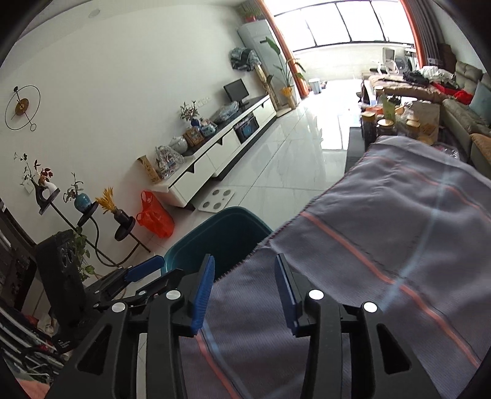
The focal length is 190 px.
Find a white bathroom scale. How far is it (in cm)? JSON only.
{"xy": [216, 198], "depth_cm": 159.8}
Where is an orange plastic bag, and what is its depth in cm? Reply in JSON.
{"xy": [155, 215], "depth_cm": 139.2}
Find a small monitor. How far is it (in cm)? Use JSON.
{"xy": [236, 89], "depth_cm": 208.9}
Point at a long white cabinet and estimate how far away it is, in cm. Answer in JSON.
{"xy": [209, 160], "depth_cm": 162.9}
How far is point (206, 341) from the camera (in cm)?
13.3
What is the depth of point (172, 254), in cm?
34.7
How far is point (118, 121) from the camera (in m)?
1.22
